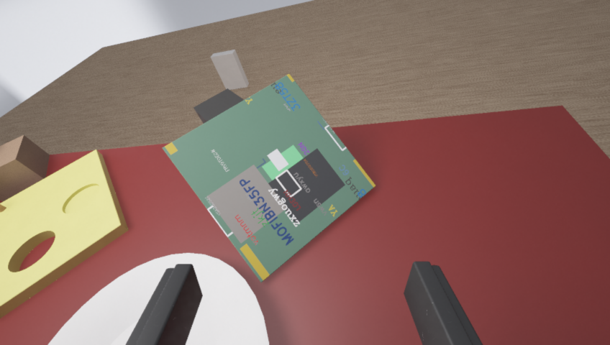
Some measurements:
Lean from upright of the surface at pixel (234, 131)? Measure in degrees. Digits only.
51
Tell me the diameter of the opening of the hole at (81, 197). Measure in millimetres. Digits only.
50
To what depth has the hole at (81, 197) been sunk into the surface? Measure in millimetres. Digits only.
4
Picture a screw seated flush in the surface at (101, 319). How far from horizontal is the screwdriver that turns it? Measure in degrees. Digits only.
71
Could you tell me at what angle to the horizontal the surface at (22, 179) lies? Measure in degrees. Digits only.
90
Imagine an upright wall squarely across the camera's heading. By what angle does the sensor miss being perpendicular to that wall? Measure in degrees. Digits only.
44
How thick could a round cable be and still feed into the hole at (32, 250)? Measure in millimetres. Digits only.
52
